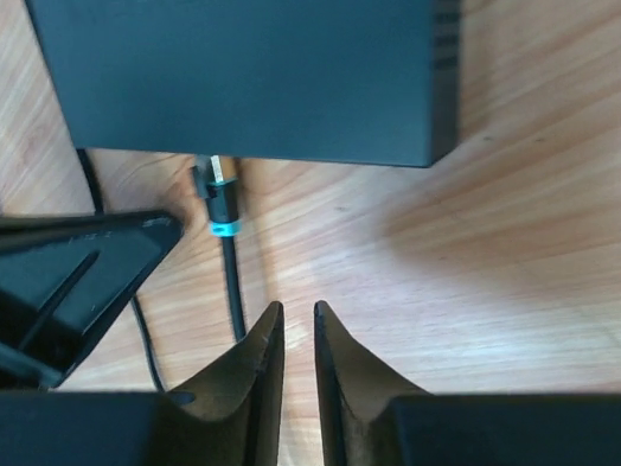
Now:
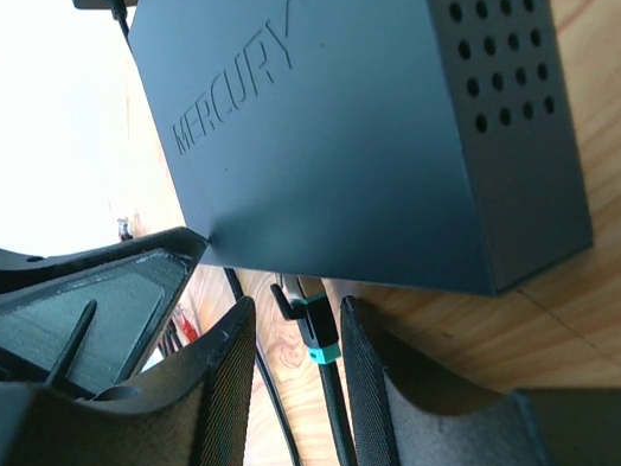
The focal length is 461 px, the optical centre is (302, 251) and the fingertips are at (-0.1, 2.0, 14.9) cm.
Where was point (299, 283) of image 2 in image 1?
[218, 165]
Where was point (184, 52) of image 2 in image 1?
out of view
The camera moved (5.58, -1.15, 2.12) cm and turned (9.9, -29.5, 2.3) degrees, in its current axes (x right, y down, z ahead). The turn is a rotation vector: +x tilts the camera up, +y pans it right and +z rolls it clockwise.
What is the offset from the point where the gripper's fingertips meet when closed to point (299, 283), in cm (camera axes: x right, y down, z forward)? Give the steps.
Same point in image 1: (218, 165)
Lens distortion: small
Without the rotation = (218, 165) rotated by (-9.9, 29.5, -2.3) degrees = (460, 244)
Shift in x = 460 - 299 = 161 px
Pixels from centre = 460 - 302 = 158 px
Depth = (focal length × move right - pixels from centre × move ahead) / shift = (461 × 5.58 - 158 × 2.12) / 161 = (2572.38 - 334.96) / 161 = 2237.42 / 161 = 13.9 cm
Right of the camera = (x - centre x) × depth / focal length = (299 - 302) × 13.9 / 461 = -0.1 cm
Down from the camera = (y - centre y) × depth / focal length = (283 - 251) × 13.9 / 461 = 1.0 cm
Offset = (right, down, depth) - fingertips = (-0.1, 1.0, 13.9) - (-0.1, 2.0, 14.9) = (0.0, -1.0, -1.0) cm
Between the fingers? maybe
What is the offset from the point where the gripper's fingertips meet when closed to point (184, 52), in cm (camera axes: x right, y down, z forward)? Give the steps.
Same point in image 1: out of view, so can't triangulate
Depth by eye ≈ 13.8 cm
Right of the camera = (x - centre x) × depth / focal length = (184 - 302) × 13.8 / 461 = -3.5 cm
Down from the camera = (y - centre y) × depth / focal length = (52 - 251) × 13.8 / 461 = -6.0 cm
Offset = (right, down, depth) - fingertips = (-3.5, -6.0, 13.8) - (-0.1, 2.0, 14.9) = (-3.4, -8.0, -1.1) cm
Between the fingers? no
